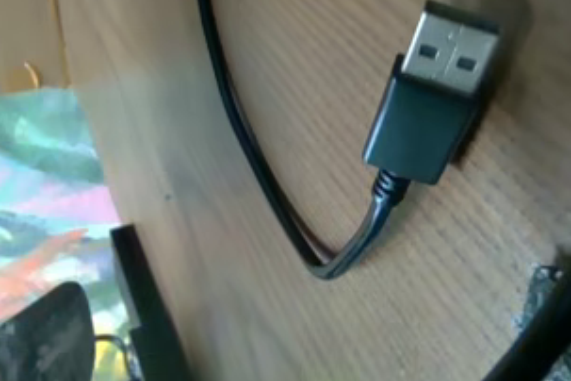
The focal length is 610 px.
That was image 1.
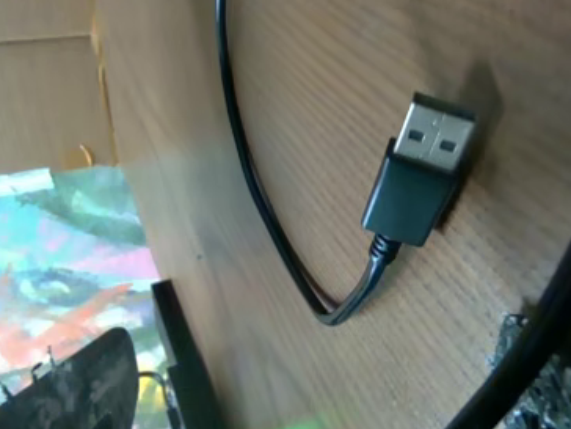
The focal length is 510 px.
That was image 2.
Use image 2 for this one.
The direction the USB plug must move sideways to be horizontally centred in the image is left.
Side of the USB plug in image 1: right.
